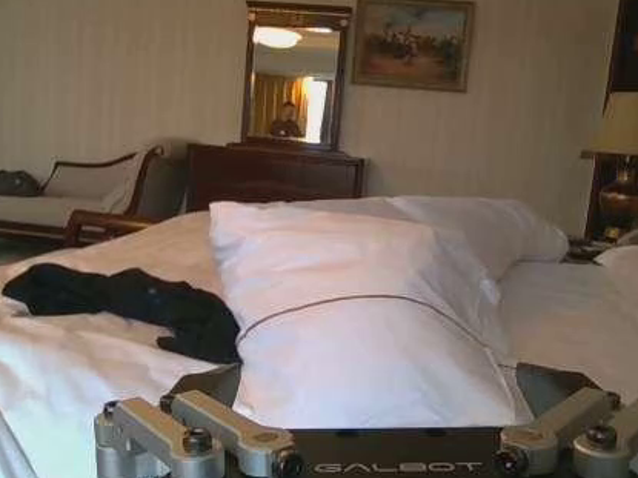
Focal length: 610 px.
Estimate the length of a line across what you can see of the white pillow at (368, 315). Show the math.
Actual size ≈ 36.8 cm
Opposite edges: (235, 315), (495, 315)
Apparent size = 495 - 235 = 260 px
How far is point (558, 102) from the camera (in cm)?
397.9
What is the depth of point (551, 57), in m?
3.94
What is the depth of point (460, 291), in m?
0.82
